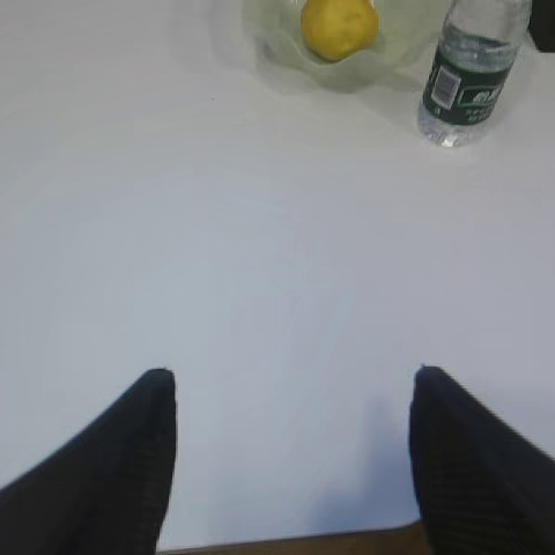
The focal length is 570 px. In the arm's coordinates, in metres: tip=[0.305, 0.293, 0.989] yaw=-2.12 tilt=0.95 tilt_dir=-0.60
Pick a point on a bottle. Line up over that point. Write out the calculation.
Bottle: at (483, 31)
Where the gripper would land: (256, 546)
Error right in the picture: about 0.148 m
Error up in the picture: about 0.325 m
Picture right, in the arm's axes = (cos(yaw), sin(yaw)) = (cos(-2.12), sin(-2.12)) = (-0.522, -0.853)
Picture up, in the arm's axes = (-sin(yaw), cos(yaw)) = (0.853, -0.522)
Move = error right * picture right + error up * picture up = 0.148 * (-0.522, -0.853) + 0.325 * (0.853, -0.522) = (0.200, -0.296) m
New position = tip + move = (0.305, 0.293) + (0.200, -0.296) = (0.505, -0.003) m
Length of the move = sqrt(0.200^2 + (-0.296)^2) = 0.357 m
Lined up to begin with (within 0.02 m)? 0.357 >= 0.02, so no
